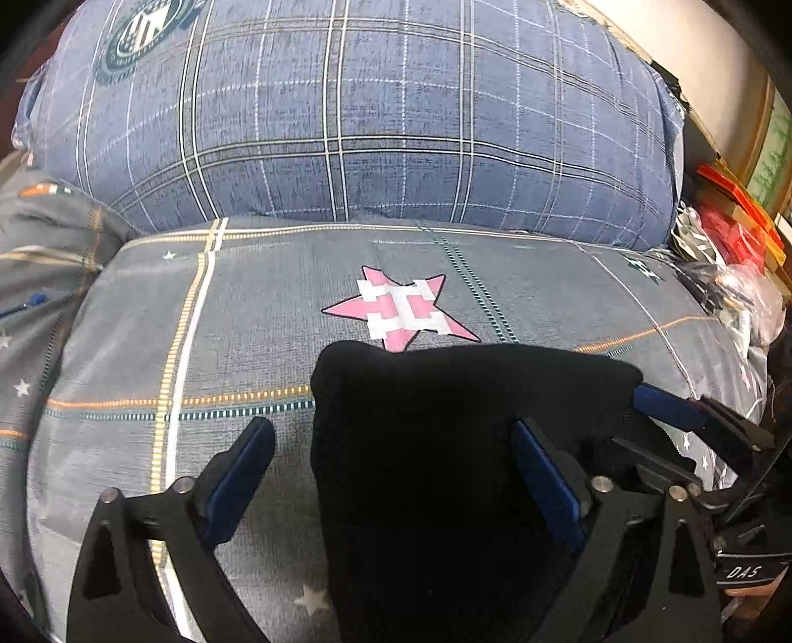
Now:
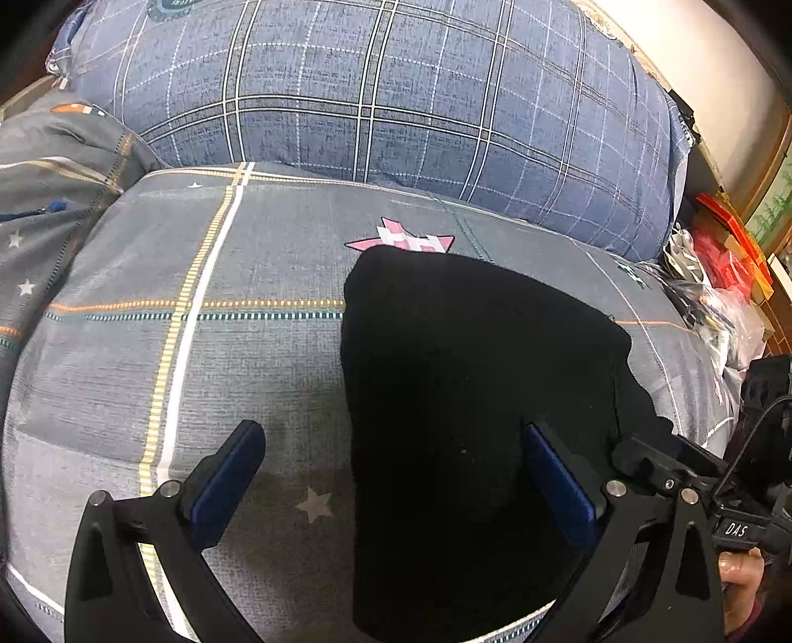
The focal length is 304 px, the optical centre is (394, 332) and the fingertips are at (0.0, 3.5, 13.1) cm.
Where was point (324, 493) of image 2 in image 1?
[320, 589]
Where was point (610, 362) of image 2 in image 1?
[619, 404]
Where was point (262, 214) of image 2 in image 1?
[234, 284]
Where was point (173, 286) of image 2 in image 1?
[154, 381]
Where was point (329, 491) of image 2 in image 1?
[325, 588]
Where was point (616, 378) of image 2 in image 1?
[626, 417]
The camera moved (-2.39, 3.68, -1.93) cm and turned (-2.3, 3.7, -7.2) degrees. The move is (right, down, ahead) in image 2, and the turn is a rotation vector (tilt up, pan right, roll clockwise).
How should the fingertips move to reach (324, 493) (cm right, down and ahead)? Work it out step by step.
Match in image 1: (320, 589)
Lens distortion: too large to triangulate
Depth by eye ≈ 12.1 cm
Right of the camera ≈ -3.1 cm
Down from the camera ≈ 7.3 cm
Offset = (right, down, depth) - fingertips = (-3.1, 7.3, 12.1) - (0.0, 3.5, 13.1) = (-3.1, 3.8, -1.0) cm
Between the fingers? no
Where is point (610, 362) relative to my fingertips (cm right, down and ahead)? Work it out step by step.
Match in image 1: (619, 404)
Lens distortion: too large to triangulate
Depth by eye ≈ 15.4 cm
Right of the camera ≈ 13.5 cm
Down from the camera ≈ 1.9 cm
Offset = (right, down, depth) - fingertips = (13.5, 1.9, 15.4) - (0.0, 3.5, 13.1) = (13.5, -1.6, 2.3) cm
Between the fingers? no
